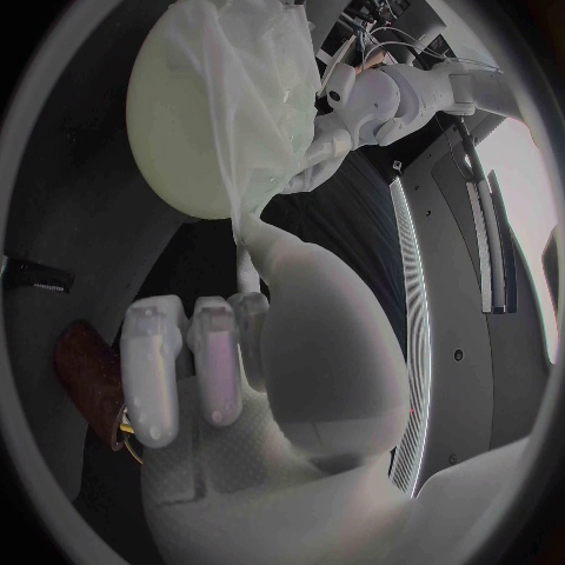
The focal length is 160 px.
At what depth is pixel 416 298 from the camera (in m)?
1.166

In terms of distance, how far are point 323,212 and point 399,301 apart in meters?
0.972

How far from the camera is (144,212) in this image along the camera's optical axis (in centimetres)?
16.7

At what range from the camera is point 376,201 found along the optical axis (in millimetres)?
1459

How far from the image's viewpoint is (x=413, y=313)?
1.137 m

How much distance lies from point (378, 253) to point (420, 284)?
0.578 meters

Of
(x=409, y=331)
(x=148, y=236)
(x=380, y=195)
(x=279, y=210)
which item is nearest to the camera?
(x=148, y=236)

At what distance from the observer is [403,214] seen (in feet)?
5.199

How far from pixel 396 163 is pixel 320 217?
6.773 feet

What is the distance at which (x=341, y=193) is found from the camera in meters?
1.129

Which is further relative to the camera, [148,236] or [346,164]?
[346,164]

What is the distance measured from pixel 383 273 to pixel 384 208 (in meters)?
0.836

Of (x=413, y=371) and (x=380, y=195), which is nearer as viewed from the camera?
(x=413, y=371)

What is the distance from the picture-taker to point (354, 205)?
1.183m

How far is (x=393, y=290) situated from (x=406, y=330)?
0.339 meters

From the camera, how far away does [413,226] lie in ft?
4.633

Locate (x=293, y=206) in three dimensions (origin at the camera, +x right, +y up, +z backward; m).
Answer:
(0.087, 0.337, -0.842)

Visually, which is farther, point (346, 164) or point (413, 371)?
point (346, 164)

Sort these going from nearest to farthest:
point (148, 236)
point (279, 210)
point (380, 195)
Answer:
point (148, 236) → point (279, 210) → point (380, 195)

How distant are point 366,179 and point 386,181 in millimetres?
874

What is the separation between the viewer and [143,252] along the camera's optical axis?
20.0 cm

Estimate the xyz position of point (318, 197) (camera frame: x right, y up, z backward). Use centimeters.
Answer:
(26.6, 44.8, -96.8)

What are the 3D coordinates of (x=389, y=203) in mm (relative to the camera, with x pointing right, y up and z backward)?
(1471, 840, -1699)
